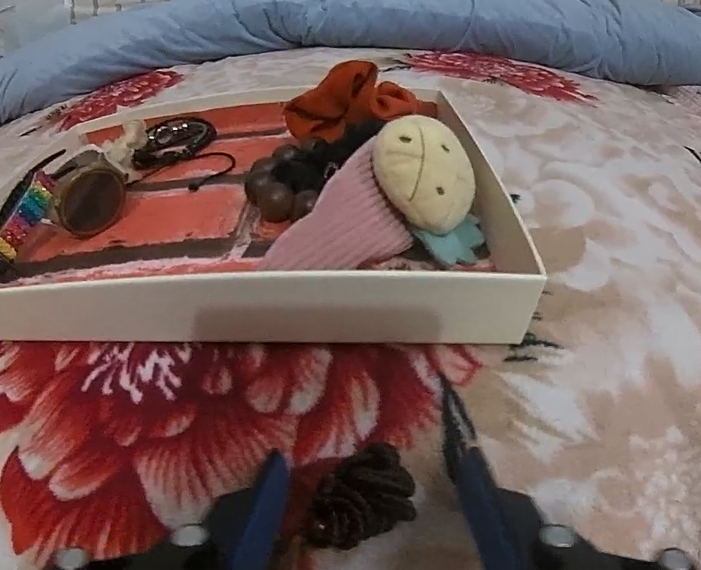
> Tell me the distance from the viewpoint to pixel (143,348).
15.6 cm
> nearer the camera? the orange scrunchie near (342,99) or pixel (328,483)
pixel (328,483)
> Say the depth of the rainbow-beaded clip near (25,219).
19.2 cm
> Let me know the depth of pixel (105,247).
20.5 cm
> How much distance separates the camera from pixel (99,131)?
31.9 cm
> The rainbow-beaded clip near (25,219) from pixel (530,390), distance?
27.8 cm
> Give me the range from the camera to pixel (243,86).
44.4 cm
